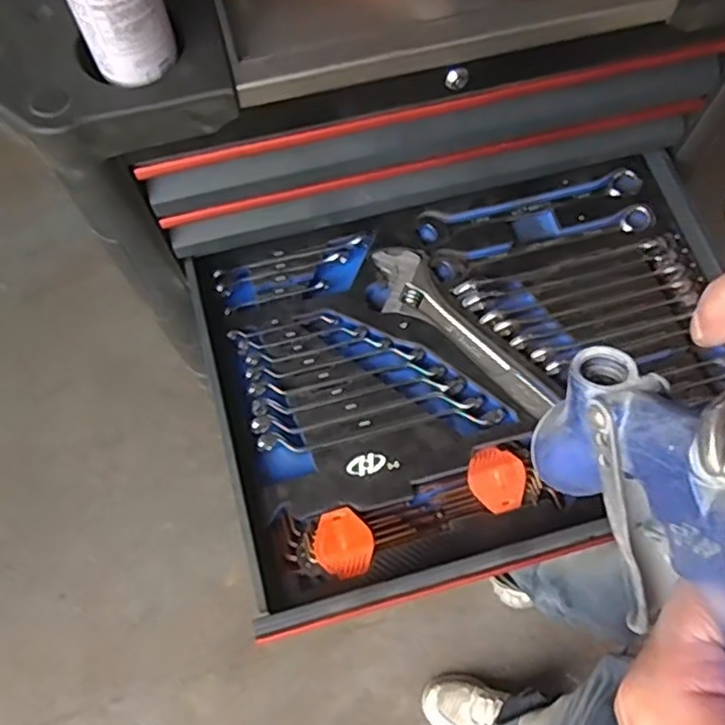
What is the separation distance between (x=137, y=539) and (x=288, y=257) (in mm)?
860

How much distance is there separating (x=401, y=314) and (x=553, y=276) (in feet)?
0.59

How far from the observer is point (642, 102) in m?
0.68

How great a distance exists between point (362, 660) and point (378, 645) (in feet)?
0.13

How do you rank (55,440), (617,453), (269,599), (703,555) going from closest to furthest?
(703,555) < (617,453) < (269,599) < (55,440)

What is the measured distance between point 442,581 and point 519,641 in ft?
2.56

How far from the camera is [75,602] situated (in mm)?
1328

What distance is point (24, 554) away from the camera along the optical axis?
134.6 cm

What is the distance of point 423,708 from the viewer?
1.23 m

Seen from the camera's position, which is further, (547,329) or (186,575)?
(186,575)

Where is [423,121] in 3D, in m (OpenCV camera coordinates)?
(0.056, -0.222, 0.613)

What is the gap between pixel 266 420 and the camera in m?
0.70

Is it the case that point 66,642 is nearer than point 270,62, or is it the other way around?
point 270,62

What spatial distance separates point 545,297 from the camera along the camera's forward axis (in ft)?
2.46

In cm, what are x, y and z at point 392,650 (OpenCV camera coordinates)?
(5.7, 54.9, 127.1)

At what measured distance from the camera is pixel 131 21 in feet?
1.56

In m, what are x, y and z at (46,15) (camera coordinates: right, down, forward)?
(-0.263, -0.289, 0.554)

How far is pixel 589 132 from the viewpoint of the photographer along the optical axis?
695 millimetres

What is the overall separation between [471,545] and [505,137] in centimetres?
40.7

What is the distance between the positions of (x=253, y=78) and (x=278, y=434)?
13.51 inches

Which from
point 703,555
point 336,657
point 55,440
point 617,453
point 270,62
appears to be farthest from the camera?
point 55,440

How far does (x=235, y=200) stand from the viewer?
65.3 centimetres

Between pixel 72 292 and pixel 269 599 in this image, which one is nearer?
pixel 269 599
